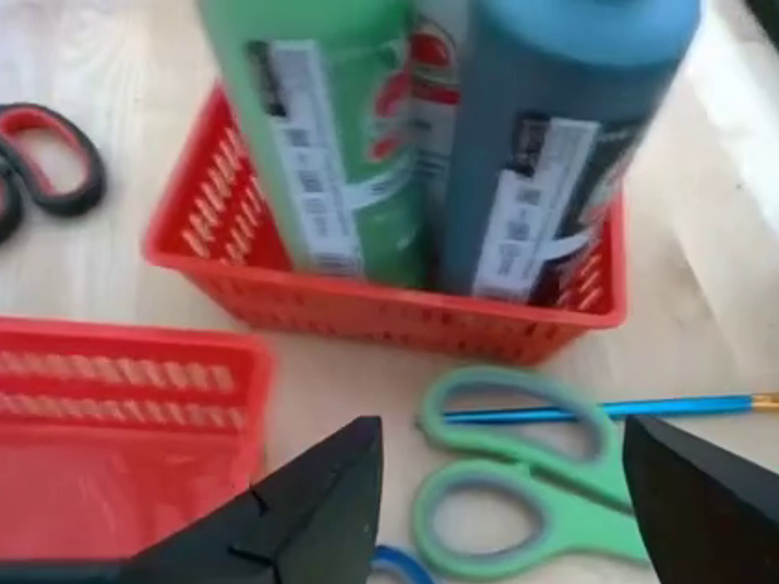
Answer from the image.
Which piece, right or left, would the dark bottle located at <562, 128> land in if the picture were sliced top to bottom at a point between the dark bottle located at <562, 128> and the green bottle located at <312, 128>?
(A) right (B) left
Answer:
A
In this photo, which edge of the green bottle located at <312, 128> faces toward the dark bottle located at <562, 128>: left or right?
(A) left (B) right
Answer:
B
